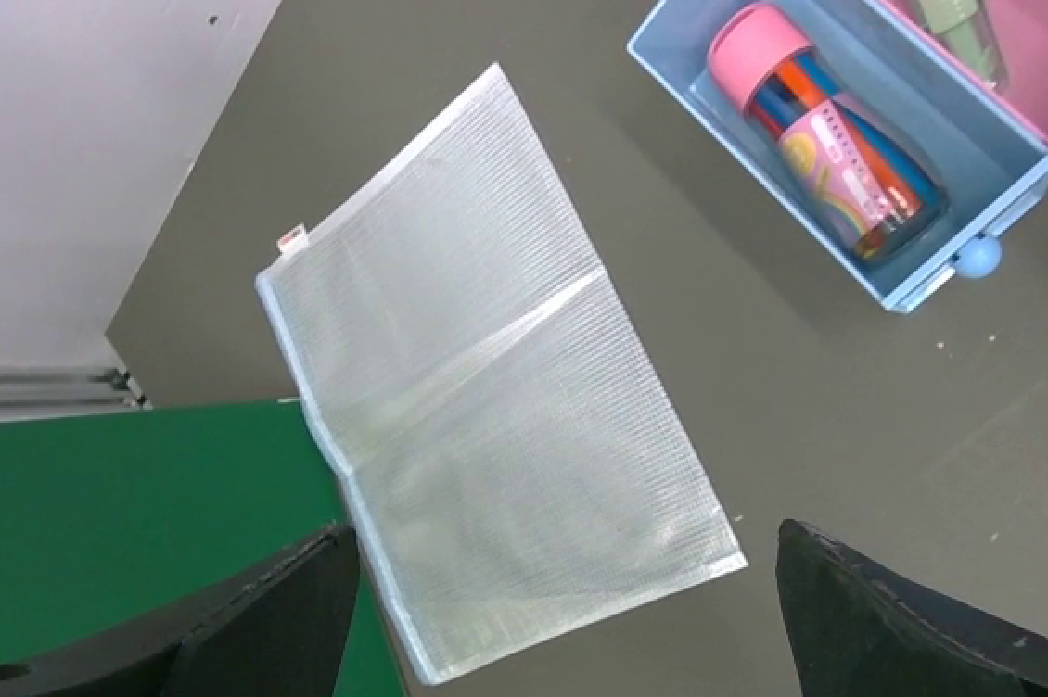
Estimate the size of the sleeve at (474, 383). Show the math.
True span ≈ 32.4 cm
Edges: (378, 173), (584, 625)
Span in pixels = √((584 - 378)² + (625 - 173)²) = 497 px
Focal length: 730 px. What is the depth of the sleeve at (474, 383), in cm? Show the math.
Distance from the camera = focal length × true span / span in pixels = 730 × 32.4 / 497 = 47.6 cm
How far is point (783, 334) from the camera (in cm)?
37.1
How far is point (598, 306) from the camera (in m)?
0.417
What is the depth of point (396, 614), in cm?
50.0
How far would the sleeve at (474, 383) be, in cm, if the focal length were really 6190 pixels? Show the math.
Distance from the camera = focal length × true span / span in pixels = 6190 × 32.4 / 497 = 403.5 cm
